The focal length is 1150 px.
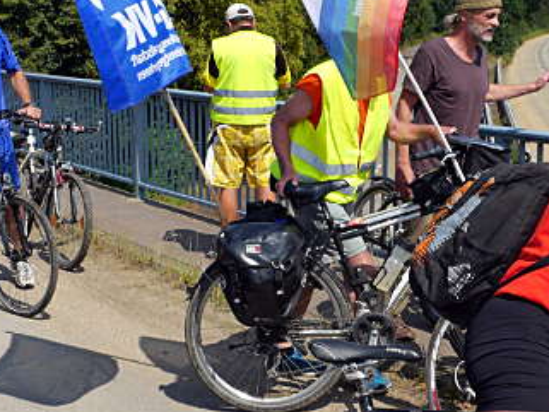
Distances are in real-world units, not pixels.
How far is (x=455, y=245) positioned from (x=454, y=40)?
3.70 m

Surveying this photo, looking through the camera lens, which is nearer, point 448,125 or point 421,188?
point 421,188

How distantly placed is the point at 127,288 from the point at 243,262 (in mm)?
3271

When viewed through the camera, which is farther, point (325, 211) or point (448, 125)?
point (448, 125)

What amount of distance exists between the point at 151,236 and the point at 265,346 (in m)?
4.48

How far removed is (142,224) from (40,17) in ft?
106

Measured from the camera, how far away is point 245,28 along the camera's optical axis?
8.61 m

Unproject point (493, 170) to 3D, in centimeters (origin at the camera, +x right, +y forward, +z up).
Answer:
(61, 318, 10)

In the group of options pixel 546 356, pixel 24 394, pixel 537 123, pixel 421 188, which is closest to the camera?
pixel 546 356

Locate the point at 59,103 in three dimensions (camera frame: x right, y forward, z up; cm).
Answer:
(-242, 1302, 115)

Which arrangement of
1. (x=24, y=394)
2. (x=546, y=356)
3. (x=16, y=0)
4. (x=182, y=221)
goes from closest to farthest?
1. (x=546, y=356)
2. (x=24, y=394)
3. (x=182, y=221)
4. (x=16, y=0)

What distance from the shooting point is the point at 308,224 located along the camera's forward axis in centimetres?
540

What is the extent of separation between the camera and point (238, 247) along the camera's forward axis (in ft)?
17.0

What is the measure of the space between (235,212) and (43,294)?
5.46 feet

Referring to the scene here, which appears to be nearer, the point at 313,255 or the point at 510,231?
the point at 510,231

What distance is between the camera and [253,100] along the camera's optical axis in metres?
8.49

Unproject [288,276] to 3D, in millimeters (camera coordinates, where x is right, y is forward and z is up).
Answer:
(63, 5217, -320)

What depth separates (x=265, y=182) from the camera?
347 inches

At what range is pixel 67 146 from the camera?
42.8 ft

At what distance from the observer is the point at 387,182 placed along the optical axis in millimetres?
7383

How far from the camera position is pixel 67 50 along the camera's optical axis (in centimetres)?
4246

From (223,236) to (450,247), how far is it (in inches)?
92.4

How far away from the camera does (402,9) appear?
525 cm
